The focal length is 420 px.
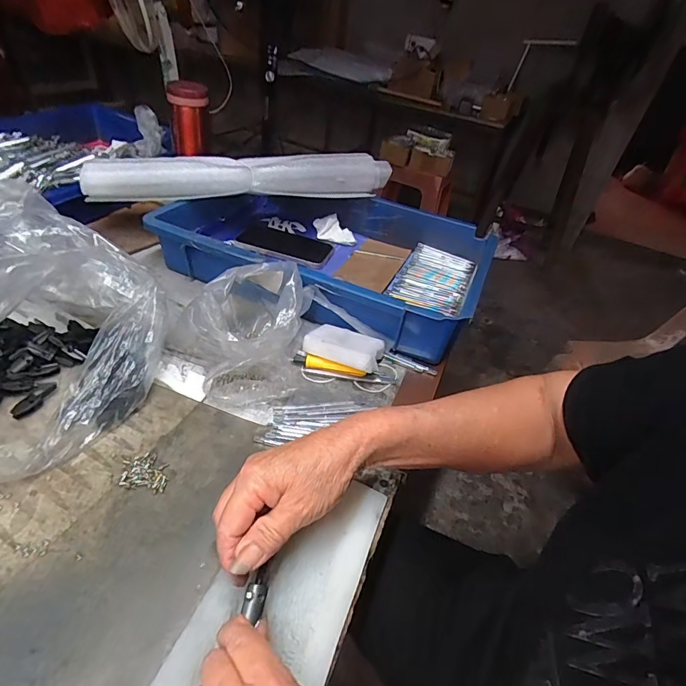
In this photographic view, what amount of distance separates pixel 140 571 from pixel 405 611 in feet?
0.78

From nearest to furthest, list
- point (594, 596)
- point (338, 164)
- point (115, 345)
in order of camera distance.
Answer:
1. point (594, 596)
2. point (115, 345)
3. point (338, 164)

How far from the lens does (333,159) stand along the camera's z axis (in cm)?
62.3

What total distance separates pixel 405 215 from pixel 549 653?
0.57m

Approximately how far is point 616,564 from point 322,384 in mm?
303

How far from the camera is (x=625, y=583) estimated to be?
0.20 m

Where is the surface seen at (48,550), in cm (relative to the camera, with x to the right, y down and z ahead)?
(-21.0, 14.8, 30.0)

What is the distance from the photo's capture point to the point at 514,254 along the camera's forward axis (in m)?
1.95

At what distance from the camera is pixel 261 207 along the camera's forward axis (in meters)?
0.74

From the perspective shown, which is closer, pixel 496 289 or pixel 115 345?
pixel 115 345

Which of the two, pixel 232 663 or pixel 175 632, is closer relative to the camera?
pixel 232 663

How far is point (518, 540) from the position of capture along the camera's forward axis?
1.00 metres

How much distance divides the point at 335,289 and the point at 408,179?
1317 millimetres

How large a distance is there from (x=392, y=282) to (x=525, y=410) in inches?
13.08

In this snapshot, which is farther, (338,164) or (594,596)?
(338,164)

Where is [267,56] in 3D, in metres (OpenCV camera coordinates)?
(-0.284, -1.073, 1.576)

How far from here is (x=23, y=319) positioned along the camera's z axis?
0.47m

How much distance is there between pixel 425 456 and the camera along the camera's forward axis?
322mm

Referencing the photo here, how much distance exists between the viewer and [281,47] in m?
1.60

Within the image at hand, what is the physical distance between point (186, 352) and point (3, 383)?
0.534 feet

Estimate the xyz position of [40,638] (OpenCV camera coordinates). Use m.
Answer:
(-0.188, 0.184, 0.262)

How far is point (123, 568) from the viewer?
29.8 cm

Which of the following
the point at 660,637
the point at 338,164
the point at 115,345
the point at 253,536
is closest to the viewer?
the point at 660,637
